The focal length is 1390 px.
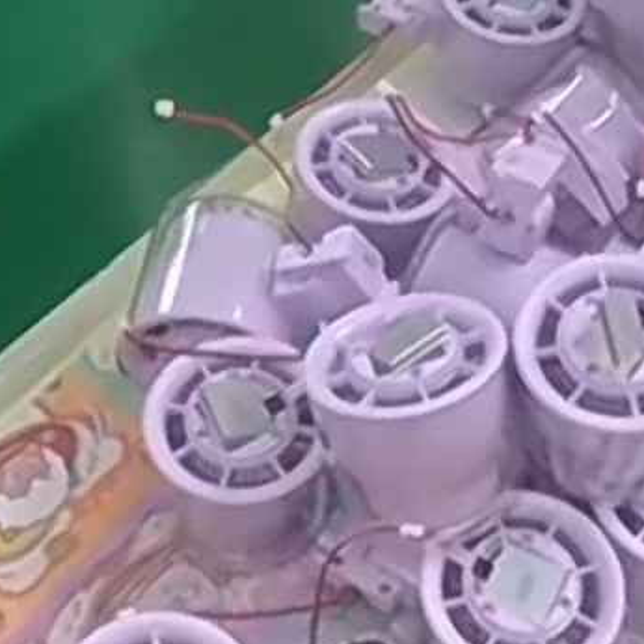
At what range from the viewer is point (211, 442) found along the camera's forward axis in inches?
16.95

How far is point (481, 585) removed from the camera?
16.12 inches

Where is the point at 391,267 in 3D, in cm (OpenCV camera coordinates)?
(2.4, -1.9, 47.8)

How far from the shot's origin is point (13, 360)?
52.0 cm

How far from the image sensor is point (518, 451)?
0.423 meters

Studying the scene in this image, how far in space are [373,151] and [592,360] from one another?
0.461ft

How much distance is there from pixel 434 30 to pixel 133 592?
26.1 cm

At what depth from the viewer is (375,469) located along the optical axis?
15.83 inches

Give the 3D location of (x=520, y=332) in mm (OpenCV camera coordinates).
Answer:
(57, 3, 400)

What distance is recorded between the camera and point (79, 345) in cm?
51.3

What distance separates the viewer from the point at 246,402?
17.13 inches

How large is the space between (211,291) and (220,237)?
0.079 ft

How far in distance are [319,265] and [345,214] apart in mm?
36

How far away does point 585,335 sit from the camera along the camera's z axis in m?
0.390

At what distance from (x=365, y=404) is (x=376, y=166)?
129mm

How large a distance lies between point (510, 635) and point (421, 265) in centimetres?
13.7

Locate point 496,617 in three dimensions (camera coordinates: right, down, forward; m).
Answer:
(0.050, 0.084, 0.402)

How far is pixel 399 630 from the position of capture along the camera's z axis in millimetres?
452
